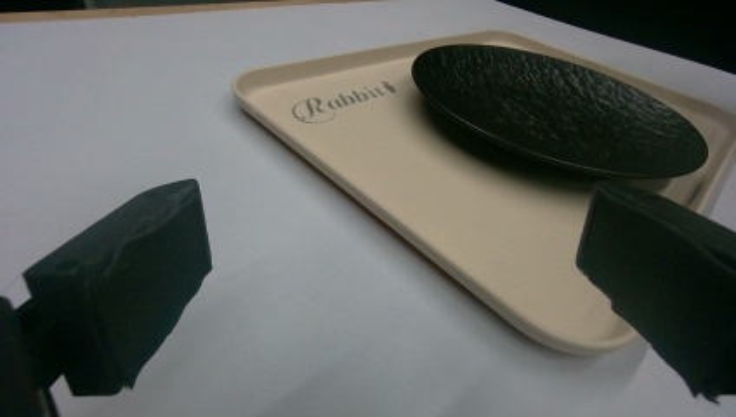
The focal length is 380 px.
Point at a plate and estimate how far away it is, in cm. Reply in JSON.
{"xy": [558, 105], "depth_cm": 30.5}
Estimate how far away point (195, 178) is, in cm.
19.1
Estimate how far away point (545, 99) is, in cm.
30.9
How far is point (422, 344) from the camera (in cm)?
13.6
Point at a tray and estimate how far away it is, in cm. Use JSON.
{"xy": [452, 216], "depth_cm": 19.6}
